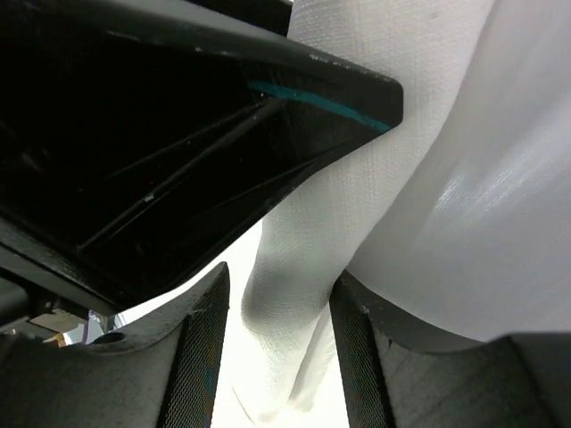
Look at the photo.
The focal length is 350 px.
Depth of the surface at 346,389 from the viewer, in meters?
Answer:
about 0.113 meters
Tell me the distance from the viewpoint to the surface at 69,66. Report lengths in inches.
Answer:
about 2.0 inches
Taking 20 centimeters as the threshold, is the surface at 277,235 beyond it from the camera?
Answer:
no
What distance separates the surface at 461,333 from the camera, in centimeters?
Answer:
about 11.5 centimeters
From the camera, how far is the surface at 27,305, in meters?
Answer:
about 0.070 meters
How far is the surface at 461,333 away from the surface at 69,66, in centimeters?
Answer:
about 12.7 centimeters
